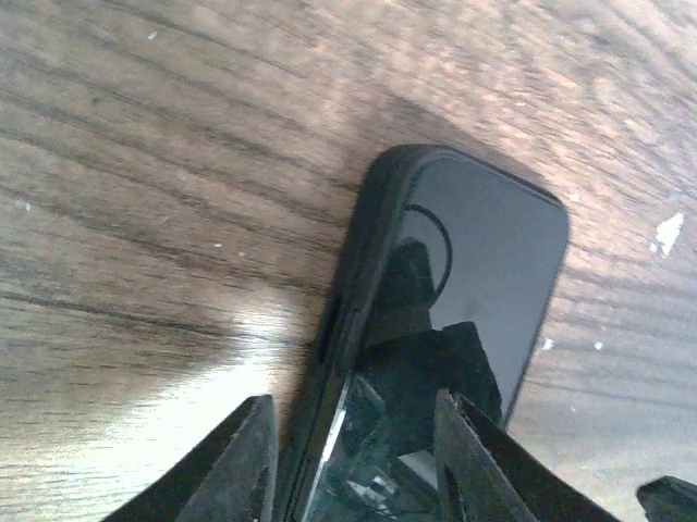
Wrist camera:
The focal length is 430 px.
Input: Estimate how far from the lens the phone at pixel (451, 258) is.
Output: Approximately 0.115 m.
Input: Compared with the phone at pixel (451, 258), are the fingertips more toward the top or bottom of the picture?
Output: Bottom.
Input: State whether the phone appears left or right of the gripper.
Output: Right.
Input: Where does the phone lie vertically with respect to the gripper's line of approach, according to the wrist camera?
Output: 0.025 m up.
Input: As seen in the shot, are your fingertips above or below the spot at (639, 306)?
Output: Below.
